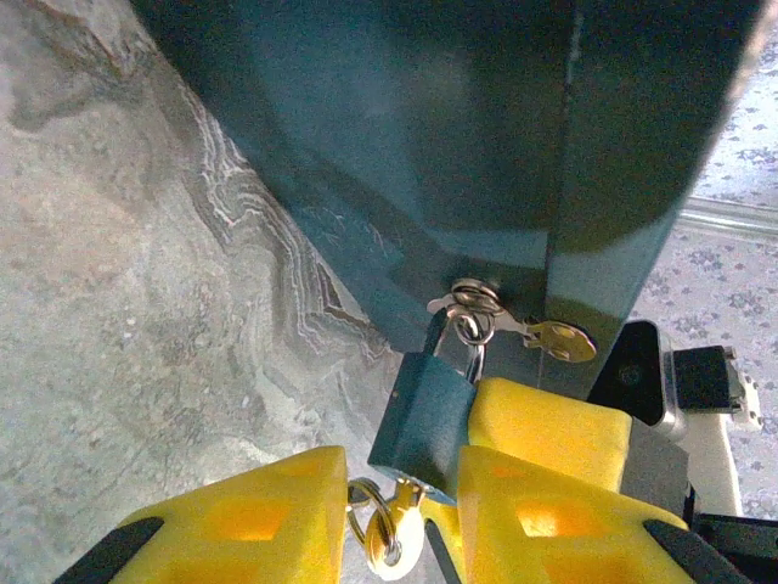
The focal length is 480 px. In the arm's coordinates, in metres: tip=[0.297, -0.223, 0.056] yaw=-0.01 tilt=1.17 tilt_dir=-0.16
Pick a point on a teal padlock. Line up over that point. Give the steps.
Teal padlock: at (424, 420)
Spot straight below the gripper: (228, 407)
Offset right in the image ≈ 0.013 m
Offset up in the image ≈ 0.001 m
Image right, in the arm's axes = (cos(yaw), sin(yaw)) = (cos(-0.01), sin(-0.01)) = (1.000, -0.010)
Image up, in the arm's axes = (-sin(yaw), cos(yaw)) = (0.010, 1.000)
Move = offset right × image right + offset up × image up = 0.013 × (1.000, -0.010) + 0.001 × (0.010, 1.000) = (0.013, 0.001) m
Target = tip + move = (0.297, -0.223) + (0.013, 0.001) = (0.310, -0.222) m
Distance to move = √(0.013² + 0.001²) = 0.013 m
Lined up to begin with (within 0.02 m)? 0.013 < 0.02, so yes
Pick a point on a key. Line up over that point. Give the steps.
Key: at (395, 554)
Spot straight below the gripper: (228, 407)
Offset right in the image ≈ -0.006 m (measured in the arm's xy plane; from this camera angle, the point appears right of the landing spot)
Offset up in the image ≈ -0.021 m
Image right, in the arm's axes = (cos(yaw), sin(yaw)) = (cos(-0.01), sin(-0.01)) = (1.000, -0.010)
Image up, in the arm's axes = (-sin(yaw), cos(yaw)) = (0.010, 1.000)
Move = offset right × image right + offset up × image up = -0.006 × (1.000, -0.010) + (-0.021) × (0.010, 1.000) = (-0.006, -0.021) m
Target = tip + move = (0.297, -0.223) + (-0.006, -0.021) = (0.291, -0.244) m
Distance to move = √((-0.006)² + (-0.021)²) = 0.022 m
Lined up to begin with (within 0.02 m)? 0.022 ≥ 0.02, so no
